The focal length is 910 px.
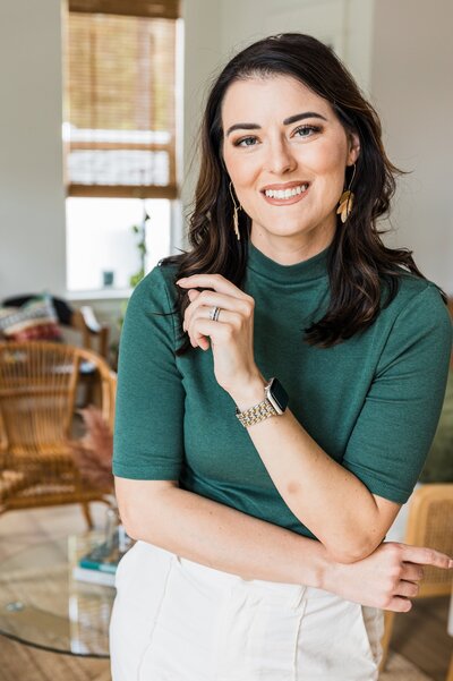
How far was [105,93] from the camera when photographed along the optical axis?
21.5 ft

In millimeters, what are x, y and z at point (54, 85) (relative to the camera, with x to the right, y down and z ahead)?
(-1185, -1760, 6309)

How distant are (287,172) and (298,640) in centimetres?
63

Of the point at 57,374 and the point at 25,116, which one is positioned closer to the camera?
the point at 57,374

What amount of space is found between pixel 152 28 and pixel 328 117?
5792 millimetres

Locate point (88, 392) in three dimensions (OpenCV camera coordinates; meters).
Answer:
(-0.91, 0.34, 6.03)

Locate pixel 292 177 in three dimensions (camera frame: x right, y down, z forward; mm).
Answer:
(88, -217, 1217)

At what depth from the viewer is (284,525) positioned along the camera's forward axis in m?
1.28

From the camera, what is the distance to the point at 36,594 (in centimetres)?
277

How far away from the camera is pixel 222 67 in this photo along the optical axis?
1.37 meters

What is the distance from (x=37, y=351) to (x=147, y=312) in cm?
269

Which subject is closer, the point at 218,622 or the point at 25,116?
the point at 218,622

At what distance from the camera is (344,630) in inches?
50.1

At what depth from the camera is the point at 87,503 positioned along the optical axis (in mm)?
3871

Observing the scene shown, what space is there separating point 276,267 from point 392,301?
17cm

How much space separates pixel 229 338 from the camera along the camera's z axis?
1141 mm

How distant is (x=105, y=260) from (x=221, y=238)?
221 inches

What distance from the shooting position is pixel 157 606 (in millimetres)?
1295

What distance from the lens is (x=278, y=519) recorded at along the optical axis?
1.28m

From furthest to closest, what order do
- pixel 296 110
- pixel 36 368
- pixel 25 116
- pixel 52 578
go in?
pixel 25 116 > pixel 36 368 > pixel 52 578 > pixel 296 110

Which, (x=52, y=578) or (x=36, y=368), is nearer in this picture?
(x=52, y=578)

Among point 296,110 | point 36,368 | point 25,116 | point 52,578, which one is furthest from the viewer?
point 25,116

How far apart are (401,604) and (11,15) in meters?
5.74
